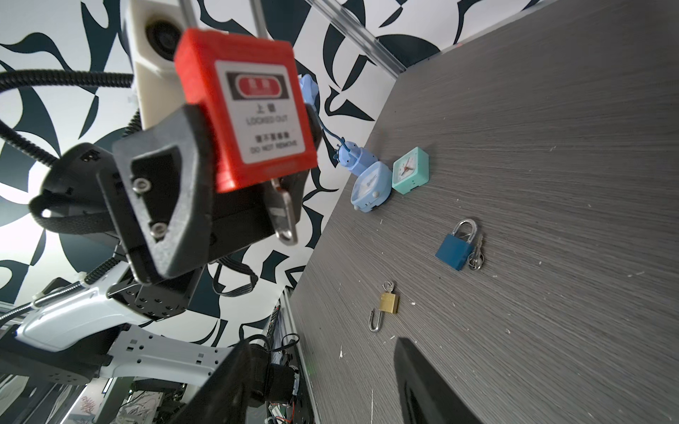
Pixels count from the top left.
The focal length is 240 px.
Operator: From the viewpoint of someone looking out from the camera, is the blue padlock at 456,249 on their right or left?
(a) right
(b) left
Robot: a
Operator: Is the blue padlock at 456,249 farther from the right or left edge of the photo?
(a) right
(b) left
Robot: b
